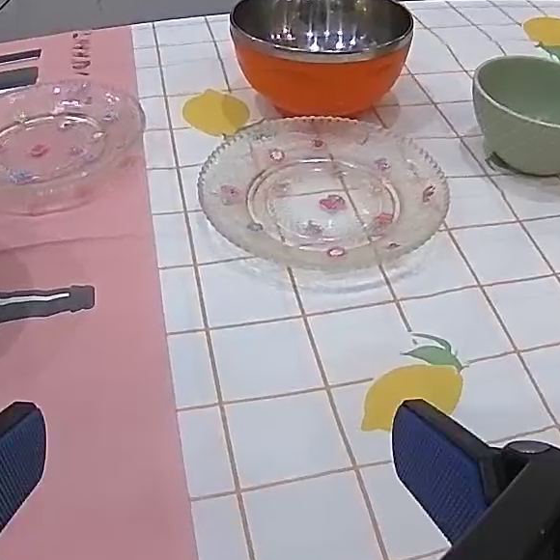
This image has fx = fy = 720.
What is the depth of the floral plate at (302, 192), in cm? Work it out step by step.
Physical size ≈ 15.7 cm
Opposite edges: (199, 181), (447, 205)
Size in pixels = √((447 - 199)² + (205 - 181)²) = 249 px
Depth = focal length × physical size / size in pixels = 720 × 15.7 / 249 = 45.4 cm
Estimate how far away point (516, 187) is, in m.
0.449
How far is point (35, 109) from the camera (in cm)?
55.0
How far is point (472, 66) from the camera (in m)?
0.582
